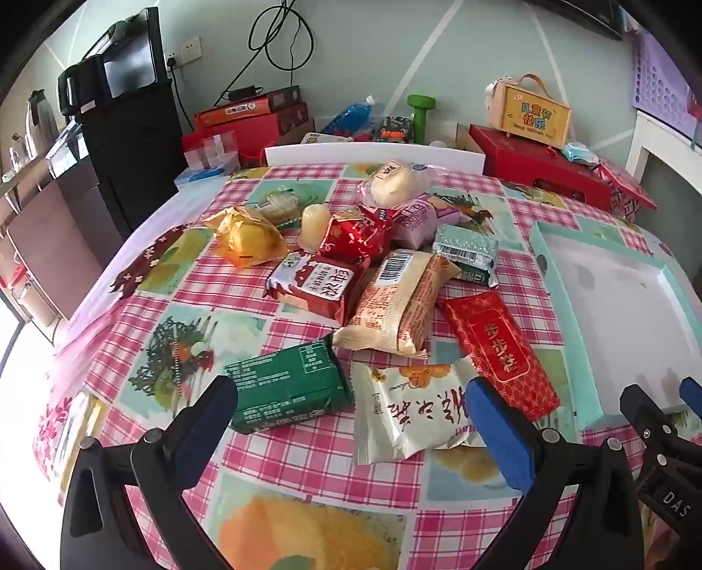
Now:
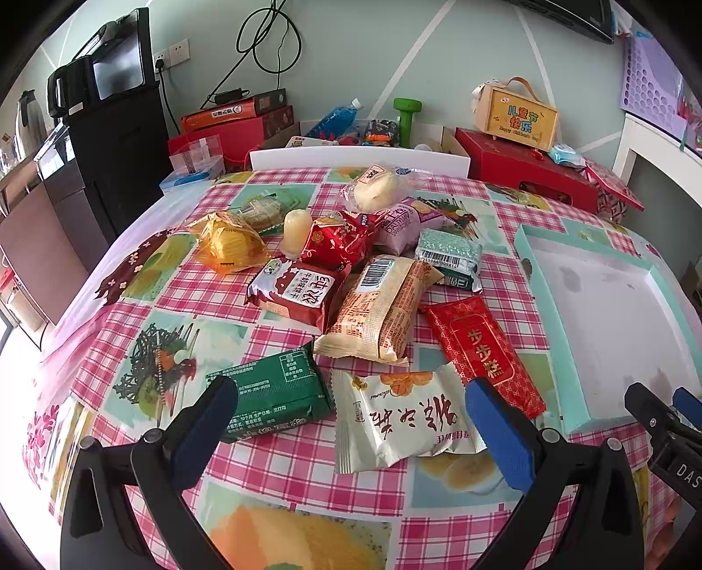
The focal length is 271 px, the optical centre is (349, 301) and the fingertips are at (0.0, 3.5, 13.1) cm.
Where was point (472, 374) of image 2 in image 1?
[488, 368]
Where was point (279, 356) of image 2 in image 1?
[298, 348]
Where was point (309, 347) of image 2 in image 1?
[329, 339]
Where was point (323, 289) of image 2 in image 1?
[342, 282]
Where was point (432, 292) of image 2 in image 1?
[450, 286]
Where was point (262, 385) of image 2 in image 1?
[281, 376]
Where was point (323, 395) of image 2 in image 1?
[342, 386]
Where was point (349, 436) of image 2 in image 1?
[367, 428]
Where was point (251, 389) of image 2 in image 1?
[270, 380]
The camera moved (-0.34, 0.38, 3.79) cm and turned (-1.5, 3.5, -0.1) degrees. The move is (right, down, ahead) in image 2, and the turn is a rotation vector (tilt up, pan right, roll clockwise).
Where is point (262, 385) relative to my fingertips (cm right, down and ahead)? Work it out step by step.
In image 1: (281, 376)
Lens distortion: too large to triangulate
Estimated depth ≈ 14.8 cm
Right of the camera ≈ -5.1 cm
Down from the camera ≈ 5.0 cm
Offset = (right, down, depth) − fingertips = (-5.1, 5.0, 14.8) − (0.0, 3.5, 13.1) = (-5.1, 1.5, 1.7) cm
Would closing now pinch that exact spot? no
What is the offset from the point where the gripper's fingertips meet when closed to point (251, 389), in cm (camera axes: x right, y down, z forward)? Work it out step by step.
In image 1: (270, 380)
Lens distortion: too large to triangulate
Estimated depth ≈ 14.6 cm
Right of the camera ≈ -5.8 cm
Down from the camera ≈ 5.2 cm
Offset = (right, down, depth) − fingertips = (-5.8, 5.2, 14.6) − (0.0, 3.5, 13.1) = (-5.8, 1.7, 1.5) cm
Would closing now pinch that exact spot? no
